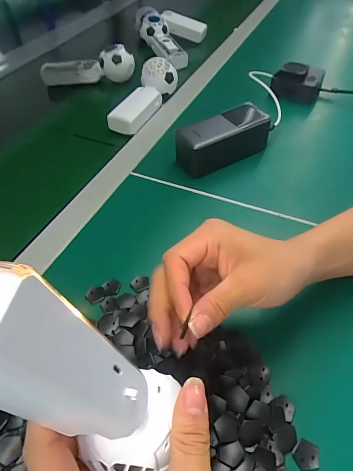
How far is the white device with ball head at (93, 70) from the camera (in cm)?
66.1
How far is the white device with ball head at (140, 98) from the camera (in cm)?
55.9
